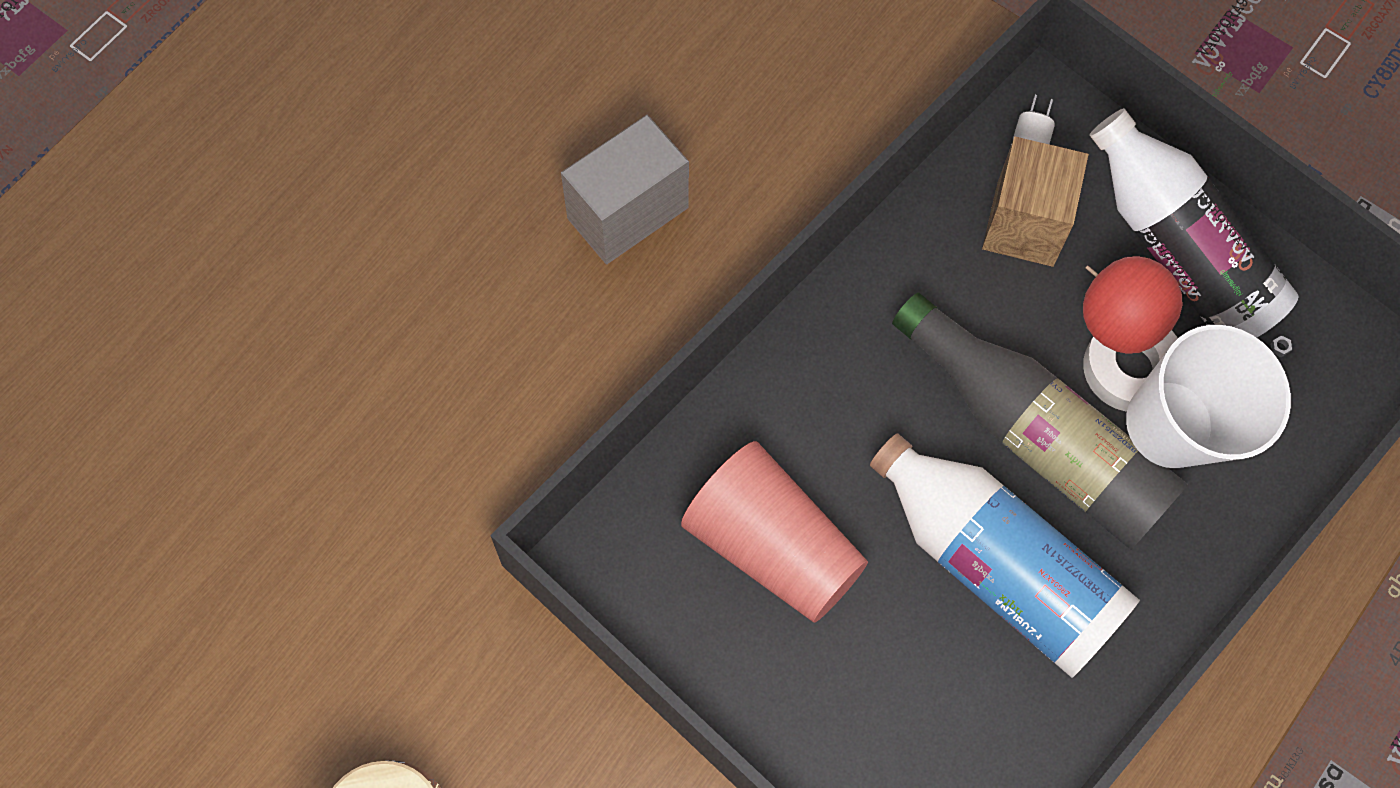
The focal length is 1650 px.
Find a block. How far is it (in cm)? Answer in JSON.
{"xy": [626, 189], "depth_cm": 118.8}
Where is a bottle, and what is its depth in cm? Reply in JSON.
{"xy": [1047, 425], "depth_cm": 114.0}
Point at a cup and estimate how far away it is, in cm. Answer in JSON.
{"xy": [774, 533], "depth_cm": 109.6}
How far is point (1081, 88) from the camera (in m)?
1.305
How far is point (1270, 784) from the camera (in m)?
1.898
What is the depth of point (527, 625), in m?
1.148
